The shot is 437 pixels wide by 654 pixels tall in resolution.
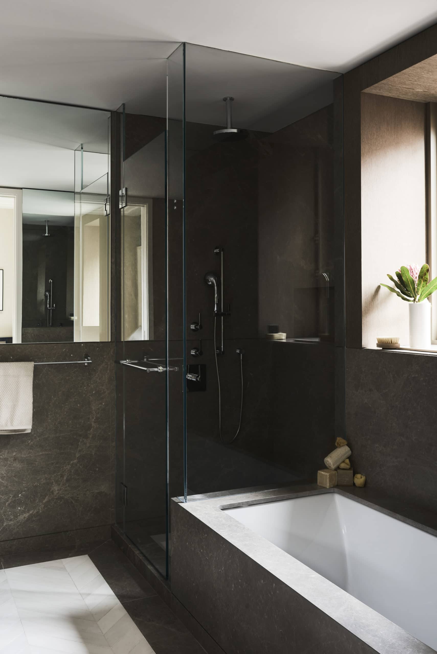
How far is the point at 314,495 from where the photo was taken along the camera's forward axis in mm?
2641

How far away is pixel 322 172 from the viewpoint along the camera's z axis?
2.79 metres

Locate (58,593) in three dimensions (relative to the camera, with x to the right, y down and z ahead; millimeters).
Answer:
(-784, 1307, 2754)

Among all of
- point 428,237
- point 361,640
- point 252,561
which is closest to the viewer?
point 361,640

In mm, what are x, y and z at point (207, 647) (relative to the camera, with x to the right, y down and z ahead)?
(-44, 1273, 2230)

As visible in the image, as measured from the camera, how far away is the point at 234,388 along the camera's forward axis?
2617mm

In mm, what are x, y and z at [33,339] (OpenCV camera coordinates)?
(-1060, 73, 3221)

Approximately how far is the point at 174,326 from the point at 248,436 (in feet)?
2.06

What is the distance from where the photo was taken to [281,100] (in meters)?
2.77

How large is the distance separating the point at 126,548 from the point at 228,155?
222cm

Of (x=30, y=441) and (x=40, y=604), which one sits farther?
(x=30, y=441)

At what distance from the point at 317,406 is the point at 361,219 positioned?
3.11 feet

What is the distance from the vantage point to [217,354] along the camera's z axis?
8.41 ft

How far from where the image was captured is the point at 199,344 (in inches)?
99.3

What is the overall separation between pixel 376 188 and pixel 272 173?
1.71 ft

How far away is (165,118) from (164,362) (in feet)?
4.42

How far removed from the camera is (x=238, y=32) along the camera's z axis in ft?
7.72

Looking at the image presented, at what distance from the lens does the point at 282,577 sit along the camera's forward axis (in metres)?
1.75

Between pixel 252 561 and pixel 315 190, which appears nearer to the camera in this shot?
pixel 252 561

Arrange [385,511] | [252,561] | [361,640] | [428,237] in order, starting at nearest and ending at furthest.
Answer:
[361,640], [252,561], [385,511], [428,237]

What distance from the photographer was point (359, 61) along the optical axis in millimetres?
2648

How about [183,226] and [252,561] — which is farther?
[183,226]

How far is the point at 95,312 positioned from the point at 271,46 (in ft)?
5.74
